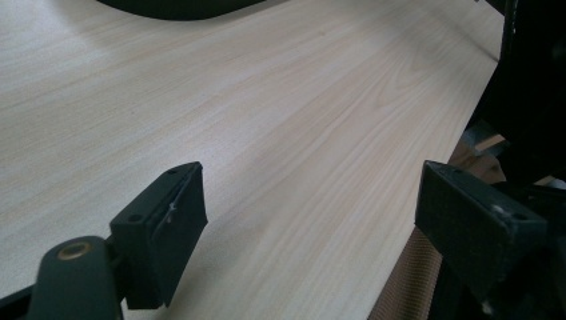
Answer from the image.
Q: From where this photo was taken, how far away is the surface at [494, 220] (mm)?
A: 66 mm
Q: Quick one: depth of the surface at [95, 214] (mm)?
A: 125 mm
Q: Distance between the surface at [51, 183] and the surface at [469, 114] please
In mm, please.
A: 325 mm
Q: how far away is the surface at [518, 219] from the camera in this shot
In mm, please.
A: 63 mm
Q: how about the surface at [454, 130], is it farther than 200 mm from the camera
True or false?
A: true
